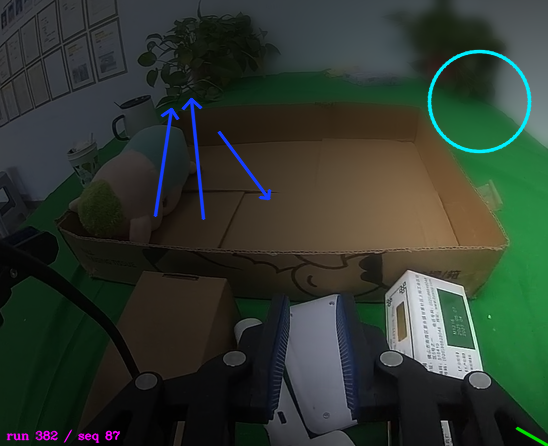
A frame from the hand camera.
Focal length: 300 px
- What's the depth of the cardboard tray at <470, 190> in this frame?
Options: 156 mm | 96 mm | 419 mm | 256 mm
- 256 mm
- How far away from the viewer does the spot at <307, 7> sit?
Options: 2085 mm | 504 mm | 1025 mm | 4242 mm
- 1025 mm
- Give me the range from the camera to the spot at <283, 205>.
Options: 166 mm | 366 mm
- 366 mm
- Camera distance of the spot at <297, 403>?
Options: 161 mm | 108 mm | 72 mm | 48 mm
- 161 mm
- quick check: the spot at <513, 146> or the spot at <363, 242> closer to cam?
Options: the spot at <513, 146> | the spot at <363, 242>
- the spot at <363, 242>
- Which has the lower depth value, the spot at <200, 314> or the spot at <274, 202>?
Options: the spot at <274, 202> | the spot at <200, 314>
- the spot at <200, 314>
